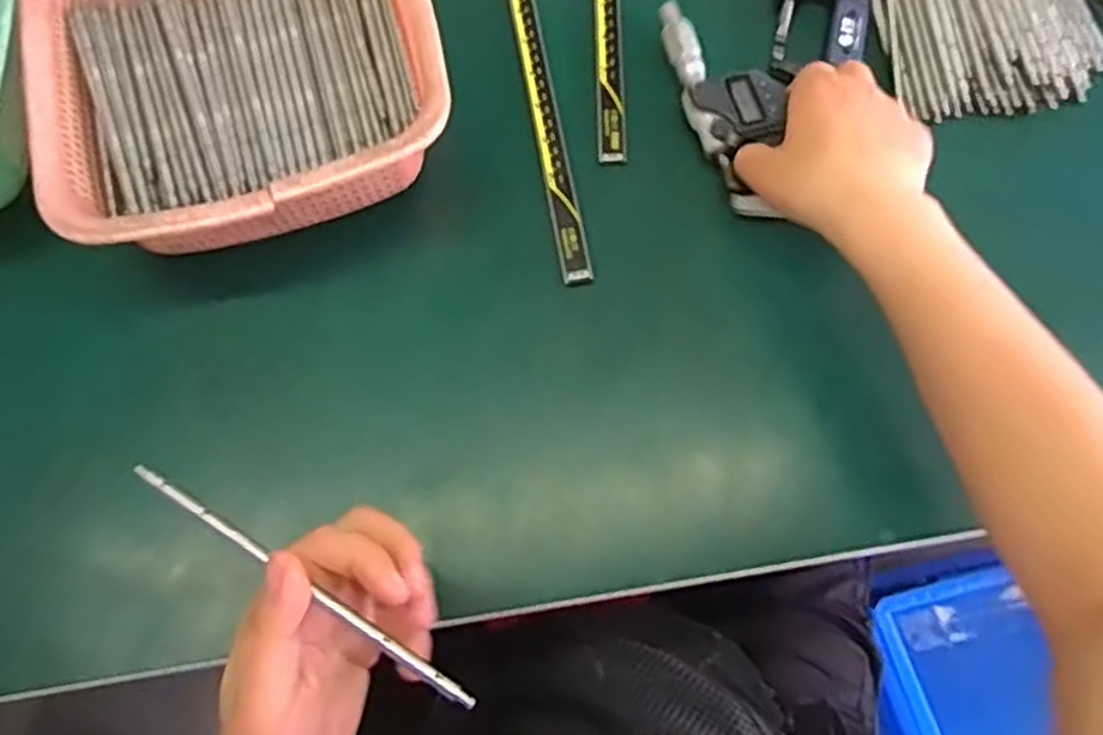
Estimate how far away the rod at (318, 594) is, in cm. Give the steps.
Opposite edges: (133, 469), (473, 707)
Real size ~ 15.4 cm
Apparent size = sqrt((473 - 133)**2 + (707 - 469)**2) = 415 px
Focal length ~ 810 px
Distance = focal length * real size / apparent size = 810 * 15.4 / 415 = 30.1 cm
